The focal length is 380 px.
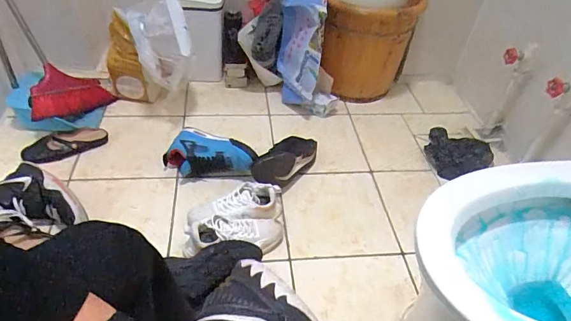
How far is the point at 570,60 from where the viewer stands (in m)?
1.147

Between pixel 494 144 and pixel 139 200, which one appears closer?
pixel 139 200

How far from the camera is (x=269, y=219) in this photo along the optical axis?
101.0 cm

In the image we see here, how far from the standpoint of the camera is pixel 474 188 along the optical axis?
2.104ft

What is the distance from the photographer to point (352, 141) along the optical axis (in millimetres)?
1303

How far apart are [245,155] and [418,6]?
71.6 cm

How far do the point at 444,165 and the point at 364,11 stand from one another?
0.563 m

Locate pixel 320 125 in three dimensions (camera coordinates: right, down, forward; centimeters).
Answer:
(12.5, -12.5, 135.2)

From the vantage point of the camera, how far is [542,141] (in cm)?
115.3

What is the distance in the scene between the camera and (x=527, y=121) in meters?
1.184

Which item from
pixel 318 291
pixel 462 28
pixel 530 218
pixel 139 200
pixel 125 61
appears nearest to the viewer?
pixel 530 218

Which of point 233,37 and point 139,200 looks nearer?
point 139,200

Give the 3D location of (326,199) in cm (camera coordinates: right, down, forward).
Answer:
(12.0, 11.4, 111.9)

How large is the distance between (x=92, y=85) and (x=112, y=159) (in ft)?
1.096

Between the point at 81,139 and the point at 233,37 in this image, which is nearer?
the point at 81,139

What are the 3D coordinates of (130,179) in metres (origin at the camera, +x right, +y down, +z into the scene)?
(-0.457, 0.057, 1.131)

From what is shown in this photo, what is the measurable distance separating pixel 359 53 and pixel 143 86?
75.0 centimetres

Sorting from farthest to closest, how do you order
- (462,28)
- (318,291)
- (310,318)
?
1. (462,28)
2. (318,291)
3. (310,318)

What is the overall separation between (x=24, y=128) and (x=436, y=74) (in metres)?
1.514

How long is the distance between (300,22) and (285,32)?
80 mm

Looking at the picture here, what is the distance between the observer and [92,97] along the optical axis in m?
1.324

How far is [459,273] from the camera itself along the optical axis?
52.7 cm

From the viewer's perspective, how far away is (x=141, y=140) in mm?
1261
